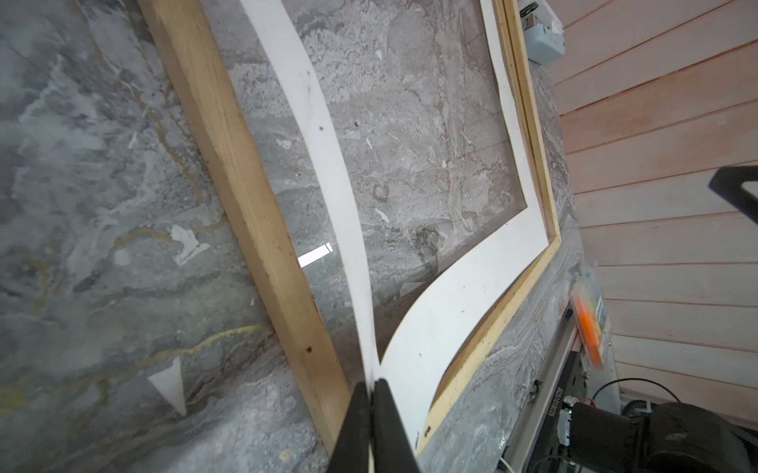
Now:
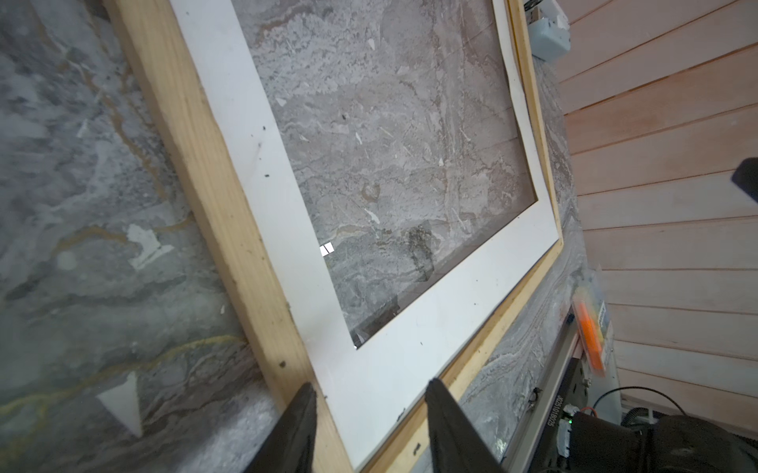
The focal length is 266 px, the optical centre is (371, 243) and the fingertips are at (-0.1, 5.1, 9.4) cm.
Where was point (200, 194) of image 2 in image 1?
[237, 197]
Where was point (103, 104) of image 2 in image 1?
[149, 118]
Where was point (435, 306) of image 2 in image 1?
[439, 299]
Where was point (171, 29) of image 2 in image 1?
[212, 52]
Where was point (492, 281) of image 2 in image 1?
[492, 276]
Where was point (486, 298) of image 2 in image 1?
[488, 292]
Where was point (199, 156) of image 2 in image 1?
[237, 163]
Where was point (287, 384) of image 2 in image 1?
[313, 368]
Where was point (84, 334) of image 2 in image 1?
[137, 322]
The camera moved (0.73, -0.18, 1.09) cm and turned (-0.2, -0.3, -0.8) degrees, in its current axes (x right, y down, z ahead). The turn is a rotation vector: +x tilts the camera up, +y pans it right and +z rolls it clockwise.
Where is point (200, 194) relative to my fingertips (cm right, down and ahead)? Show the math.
In image 1: (237, 197)
Lens distortion: small
Corrected for the turn = (237, 197) rotated by (0.2, 0.3, 0.8) degrees = (239, 194)
Disparity in x = 239 - 200 = 39 px
Pixels from centre = 239 - 371 = -132 px
Depth = (focal length · move right - pixels from centre · move ahead) / disparity = (266 · 0.73 - (-132) · 1.09) / 39 = (194.18 - (-143.88)) / 39 = 338.06 / 39 = 8.7 cm
Right of the camera = (x - centre x) · depth / focal length = (200 - 371) · 8.7 / 266 = -5.6 cm
Down from the camera = (y - centre y) · depth / focal length = (194 - 243) · 8.7 / 266 = -1.6 cm
Offset = (right, down, depth) - fingertips = (-5.6, -1.6, 8.7) - (-0.1, 5.1, 9.4) = (-5.5, -6.7, -0.7) cm
Between the fingers? no
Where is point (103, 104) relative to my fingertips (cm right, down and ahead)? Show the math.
In image 1: (149, 118)
Lens distortion: small
Corrected for the turn = (149, 118) rotated by (0.2, 0.3, 0.8) degrees = (153, 114)
Disparity in x = 153 - 103 = 50 px
Pixels from centre = 153 - 371 = -218 px
Depth = (focal length · move right - pixels from centre · move ahead) / disparity = (266 · 0.73 - (-218) · 1.09) / 50 = (194.18 - (-237.62)) / 50 = 431.8 / 50 = 8.6 cm
Right of the camera ≈ -8.7 cm
Down from the camera ≈ -4.3 cm
Offset = (right, down, depth) - fingertips = (-8.7, -4.3, 8.6) - (-0.1, 5.1, 9.4) = (-8.6, -9.4, -0.8) cm
Between the fingers? no
